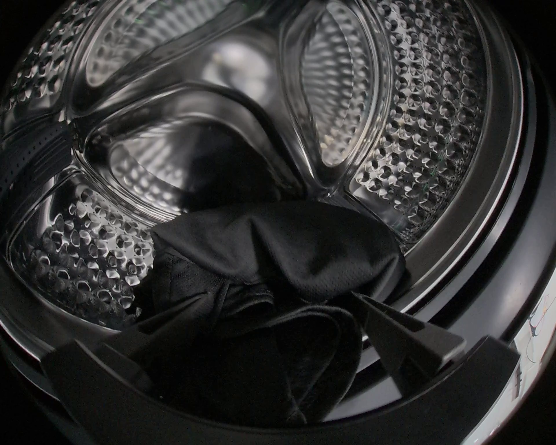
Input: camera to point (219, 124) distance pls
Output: 148 millimeters
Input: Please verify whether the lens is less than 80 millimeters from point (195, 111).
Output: no
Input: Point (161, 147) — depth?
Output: 146 millimeters
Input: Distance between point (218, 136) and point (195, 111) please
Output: 39 millimeters
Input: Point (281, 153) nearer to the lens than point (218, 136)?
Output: no
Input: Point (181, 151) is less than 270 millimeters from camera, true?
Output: yes
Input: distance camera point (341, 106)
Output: 198 millimeters
